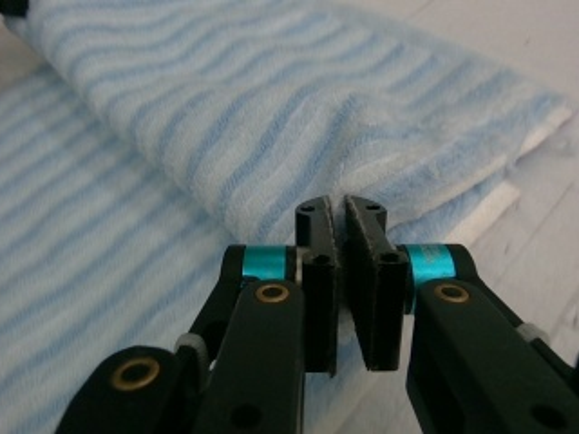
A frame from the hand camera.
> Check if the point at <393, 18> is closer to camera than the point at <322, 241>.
No
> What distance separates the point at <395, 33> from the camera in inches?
8.0
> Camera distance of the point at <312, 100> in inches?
6.1
